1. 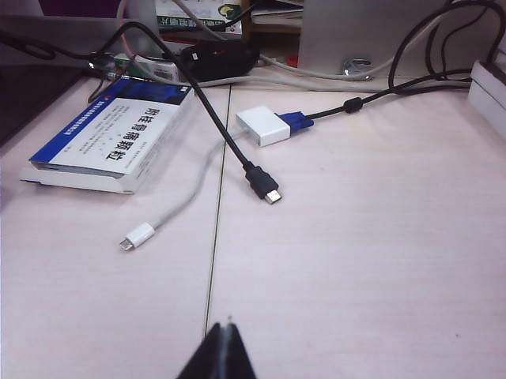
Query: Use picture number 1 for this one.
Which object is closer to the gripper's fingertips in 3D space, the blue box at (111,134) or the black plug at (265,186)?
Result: black plug
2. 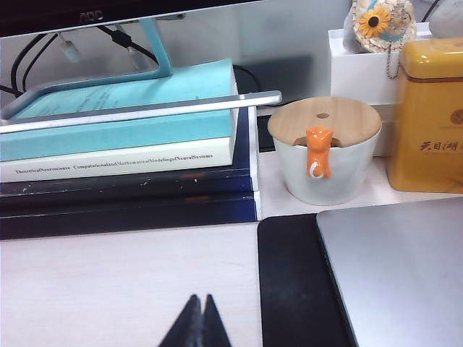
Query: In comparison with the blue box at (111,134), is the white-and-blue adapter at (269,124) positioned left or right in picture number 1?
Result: right
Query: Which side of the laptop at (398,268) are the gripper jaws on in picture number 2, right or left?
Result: left
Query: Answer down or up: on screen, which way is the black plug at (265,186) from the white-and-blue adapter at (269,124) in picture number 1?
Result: down
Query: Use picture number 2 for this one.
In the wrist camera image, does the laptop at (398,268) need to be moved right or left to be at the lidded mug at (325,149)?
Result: left
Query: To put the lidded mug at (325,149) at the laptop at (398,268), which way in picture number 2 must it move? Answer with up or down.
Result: down
